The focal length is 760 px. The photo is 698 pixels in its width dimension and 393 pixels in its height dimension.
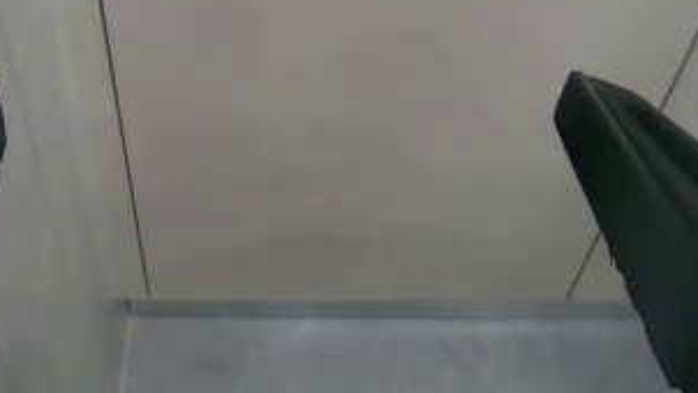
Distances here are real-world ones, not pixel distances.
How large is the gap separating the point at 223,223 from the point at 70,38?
0.218m

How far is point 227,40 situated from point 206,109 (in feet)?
0.220

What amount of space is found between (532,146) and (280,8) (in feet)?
0.752

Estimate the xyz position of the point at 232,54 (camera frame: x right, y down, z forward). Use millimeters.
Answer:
(-81, -98, 508)

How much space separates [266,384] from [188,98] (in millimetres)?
353

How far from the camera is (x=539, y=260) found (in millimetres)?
702

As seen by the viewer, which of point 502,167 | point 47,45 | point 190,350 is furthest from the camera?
point 190,350

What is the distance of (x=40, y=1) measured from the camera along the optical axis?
44.9 cm

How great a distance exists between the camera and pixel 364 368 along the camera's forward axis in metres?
0.799

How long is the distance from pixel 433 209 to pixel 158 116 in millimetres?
243

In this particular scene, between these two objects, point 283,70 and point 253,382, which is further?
point 253,382

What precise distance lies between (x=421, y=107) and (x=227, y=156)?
0.501 ft

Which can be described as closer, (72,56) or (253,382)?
(72,56)

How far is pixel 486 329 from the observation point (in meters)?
0.849

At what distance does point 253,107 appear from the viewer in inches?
21.55

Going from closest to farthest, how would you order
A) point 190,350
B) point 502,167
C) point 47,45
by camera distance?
point 47,45 → point 502,167 → point 190,350

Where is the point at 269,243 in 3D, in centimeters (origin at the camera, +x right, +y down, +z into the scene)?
(-7.3, 4.1, 67.3)

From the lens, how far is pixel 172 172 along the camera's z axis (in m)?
0.593

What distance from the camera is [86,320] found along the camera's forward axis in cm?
59.9

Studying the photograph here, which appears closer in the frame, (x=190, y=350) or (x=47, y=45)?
(x=47, y=45)

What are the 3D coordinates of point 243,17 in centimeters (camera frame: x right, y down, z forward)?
(-7.0, -11.8, 48.6)

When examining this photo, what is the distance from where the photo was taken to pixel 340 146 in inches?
23.04

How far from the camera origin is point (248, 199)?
62.4 cm
